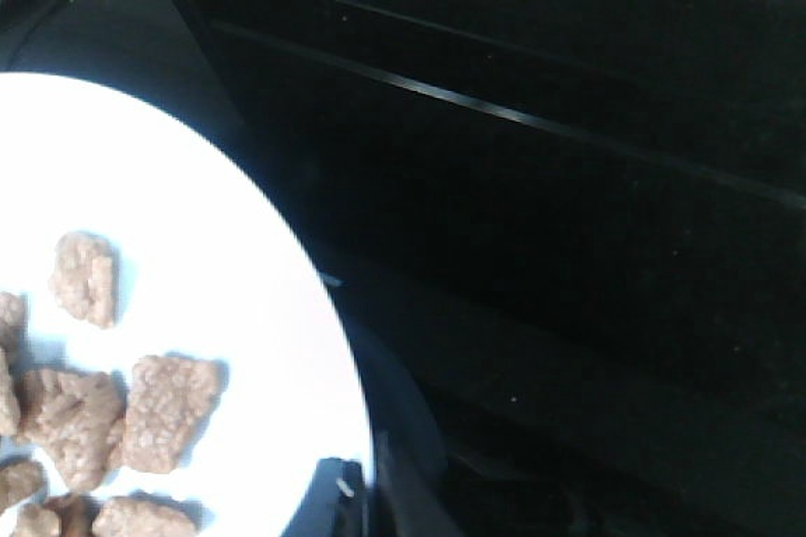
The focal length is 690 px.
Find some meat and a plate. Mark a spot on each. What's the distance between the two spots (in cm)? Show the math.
Meat: pixel (177, 390), depth ≈ 15.9 cm
Plate: pixel (27, 160), depth ≈ 15.8 cm
Offset in the image plane ≈ 6.2 cm
Depth offset = 15.9 - 15.8 = 0.1 cm
Distance = √(offset in the image plane² + depth offset²) = √(6.2² + 0.1²) = 6.2 cm
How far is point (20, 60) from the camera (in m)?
0.250
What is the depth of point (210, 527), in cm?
15.8
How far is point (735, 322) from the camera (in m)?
0.179
